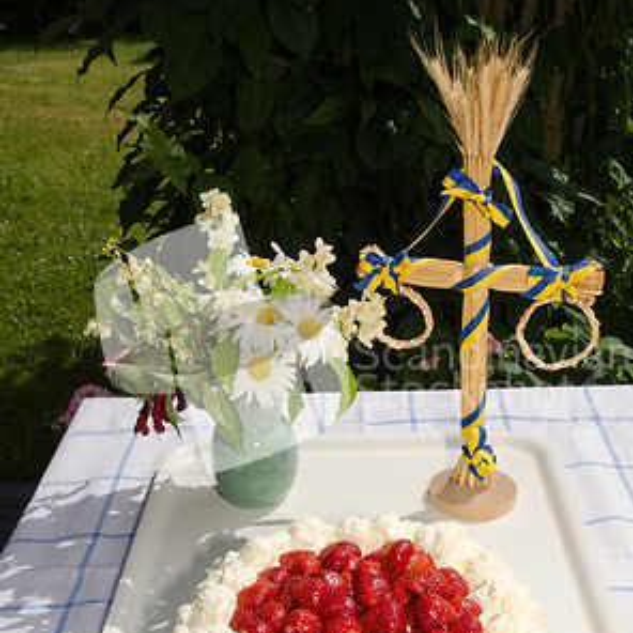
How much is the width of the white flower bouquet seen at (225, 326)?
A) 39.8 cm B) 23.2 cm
B) 23.2 cm
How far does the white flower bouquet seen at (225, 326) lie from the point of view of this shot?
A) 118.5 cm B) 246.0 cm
A) 118.5 cm
